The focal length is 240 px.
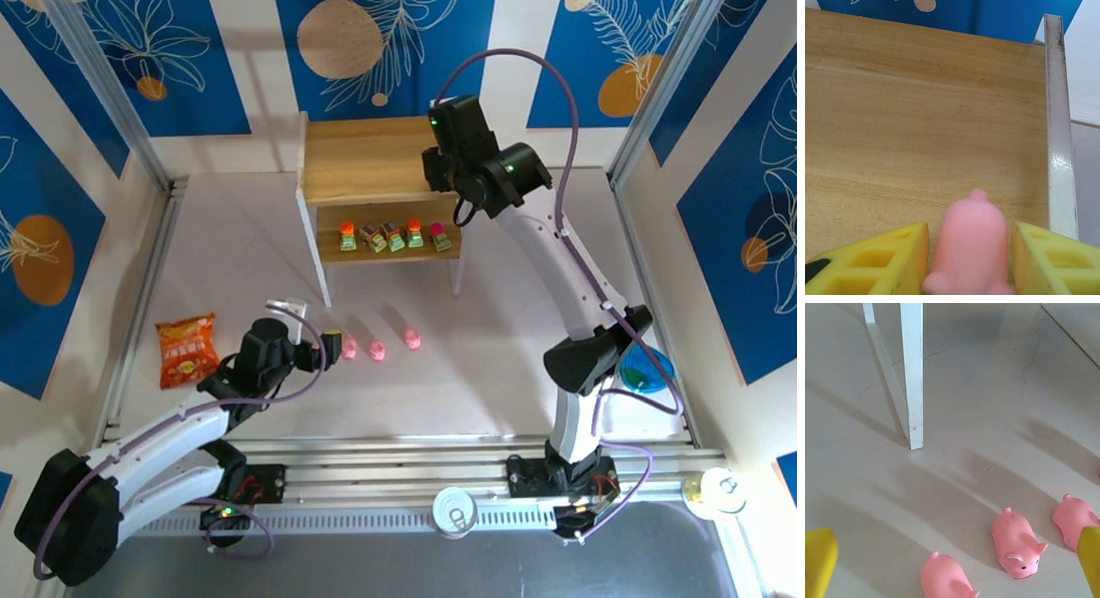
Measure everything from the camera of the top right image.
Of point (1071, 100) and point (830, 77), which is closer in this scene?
point (830, 77)

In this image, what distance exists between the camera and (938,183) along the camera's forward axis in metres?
0.126

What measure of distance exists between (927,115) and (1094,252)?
10.8 cm

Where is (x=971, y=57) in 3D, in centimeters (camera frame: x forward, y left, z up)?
(16.7, -1.4, 6.2)

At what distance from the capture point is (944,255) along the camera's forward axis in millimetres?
87

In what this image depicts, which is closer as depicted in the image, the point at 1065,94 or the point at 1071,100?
the point at 1065,94

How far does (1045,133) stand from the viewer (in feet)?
0.464

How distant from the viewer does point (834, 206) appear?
0.389ft

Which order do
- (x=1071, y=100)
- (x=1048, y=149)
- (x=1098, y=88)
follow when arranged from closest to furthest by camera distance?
(x=1048, y=149) → (x=1098, y=88) → (x=1071, y=100)

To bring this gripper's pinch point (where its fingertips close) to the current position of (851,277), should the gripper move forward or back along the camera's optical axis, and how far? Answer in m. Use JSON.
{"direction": "back", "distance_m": 0.034}

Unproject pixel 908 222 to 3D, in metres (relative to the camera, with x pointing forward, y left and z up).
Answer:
(0.116, 0.021, -0.036)

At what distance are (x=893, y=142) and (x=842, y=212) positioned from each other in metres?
0.043

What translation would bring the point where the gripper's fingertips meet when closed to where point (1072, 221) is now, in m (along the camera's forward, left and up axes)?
(0.001, -0.042, 0.004)

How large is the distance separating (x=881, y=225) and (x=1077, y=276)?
0.087 meters

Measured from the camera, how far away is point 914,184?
0.125 m

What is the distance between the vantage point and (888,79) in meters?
0.155

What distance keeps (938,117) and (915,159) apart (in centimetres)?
2.9

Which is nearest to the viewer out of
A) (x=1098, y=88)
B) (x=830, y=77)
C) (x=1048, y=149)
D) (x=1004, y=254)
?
(x=1004, y=254)

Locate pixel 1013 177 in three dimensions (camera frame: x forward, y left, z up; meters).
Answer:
(0.128, -0.033, -0.016)

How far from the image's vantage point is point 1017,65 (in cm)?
16.5

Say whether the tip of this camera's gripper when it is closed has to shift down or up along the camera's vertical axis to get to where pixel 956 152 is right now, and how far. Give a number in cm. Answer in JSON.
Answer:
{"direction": "up", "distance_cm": 3.1}

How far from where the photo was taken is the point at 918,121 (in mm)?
142

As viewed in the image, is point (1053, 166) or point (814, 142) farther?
point (814, 142)

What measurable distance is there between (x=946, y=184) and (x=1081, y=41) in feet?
1.241

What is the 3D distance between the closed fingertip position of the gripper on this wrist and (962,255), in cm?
1.0

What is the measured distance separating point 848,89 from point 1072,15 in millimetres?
347

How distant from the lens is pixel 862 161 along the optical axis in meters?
0.129
